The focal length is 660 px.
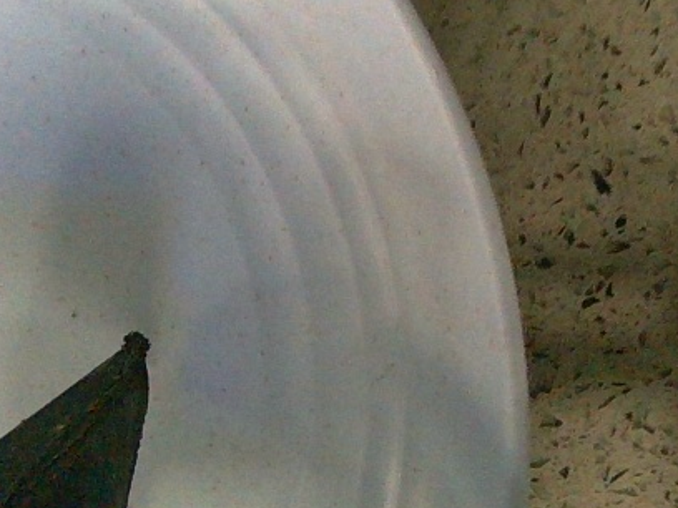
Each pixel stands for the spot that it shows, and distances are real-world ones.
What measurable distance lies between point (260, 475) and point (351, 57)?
0.066 metres

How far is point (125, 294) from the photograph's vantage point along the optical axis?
0.365 ft

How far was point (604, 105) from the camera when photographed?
106 millimetres

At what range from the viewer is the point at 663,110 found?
0.344ft

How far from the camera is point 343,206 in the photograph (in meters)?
0.097

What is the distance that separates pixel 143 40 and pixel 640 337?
9.4 centimetres

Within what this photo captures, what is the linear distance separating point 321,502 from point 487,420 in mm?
34

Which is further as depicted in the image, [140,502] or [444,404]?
[140,502]

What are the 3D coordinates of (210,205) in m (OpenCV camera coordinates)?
(-0.021, -0.008, 0.109)

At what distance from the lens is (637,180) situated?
0.345 ft

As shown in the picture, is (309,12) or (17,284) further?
(17,284)

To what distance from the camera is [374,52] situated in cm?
8.8

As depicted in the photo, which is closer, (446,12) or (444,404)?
(444,404)

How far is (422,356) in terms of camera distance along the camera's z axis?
0.090 meters

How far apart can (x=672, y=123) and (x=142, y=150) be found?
0.288 ft

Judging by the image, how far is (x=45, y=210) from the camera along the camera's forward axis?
0.374 ft

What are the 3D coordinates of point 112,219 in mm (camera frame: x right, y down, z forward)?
(-38, -6, 112)

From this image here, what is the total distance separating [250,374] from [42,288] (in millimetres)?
39

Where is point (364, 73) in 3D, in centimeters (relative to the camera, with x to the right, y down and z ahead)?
(0.4, -2.5, 8.9)

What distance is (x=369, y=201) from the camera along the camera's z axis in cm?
9.4
